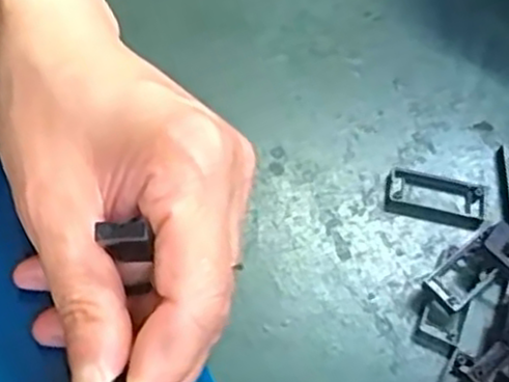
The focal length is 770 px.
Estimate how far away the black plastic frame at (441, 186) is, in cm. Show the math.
Edge pixels: (385, 187), (484, 210)
Real span: about 3.8 cm
Span in the image = sqrt((484 - 385)^2 + (210 - 187)^2) = 102 px
Depth = focal length * real span / span in the image = 770 * 3.8 / 102 = 28.7 cm
